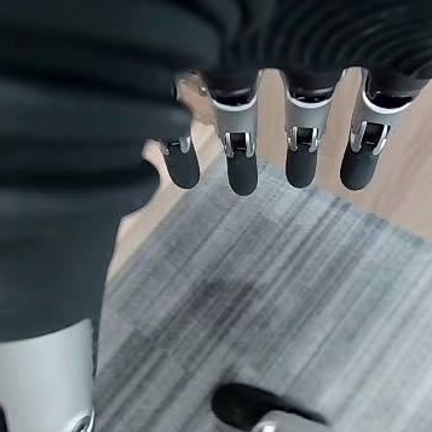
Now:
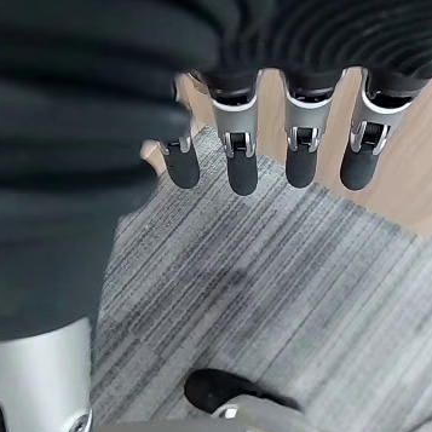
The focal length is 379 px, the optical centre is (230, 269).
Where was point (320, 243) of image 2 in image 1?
[343, 257]
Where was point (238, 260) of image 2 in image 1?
[263, 275]
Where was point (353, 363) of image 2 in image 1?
[381, 378]
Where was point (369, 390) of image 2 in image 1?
[398, 405]
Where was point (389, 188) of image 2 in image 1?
[413, 202]
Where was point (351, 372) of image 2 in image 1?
[379, 386]
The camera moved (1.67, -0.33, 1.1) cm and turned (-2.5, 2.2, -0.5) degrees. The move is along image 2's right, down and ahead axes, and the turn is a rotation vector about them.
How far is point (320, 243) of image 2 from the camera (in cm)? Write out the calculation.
In image 1: (343, 257)
Lens distortion: small
Corrected for the turn = (343, 257) rotated by (2.5, -2.2, 0.5) degrees = (328, 242)
Shift in x = 328 - 320 = 8 px, too small to triangulate
Estimated depth ≈ 64.6 cm
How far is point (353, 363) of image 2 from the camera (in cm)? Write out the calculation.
In image 1: (381, 378)
Lens distortion: small
Corrected for the turn = (381, 378) rotated by (2.5, -2.2, 0.5) degrees = (362, 360)
Shift in x = 362 - 353 = 9 px, too small to triangulate
Estimated depth ≈ 61.7 cm
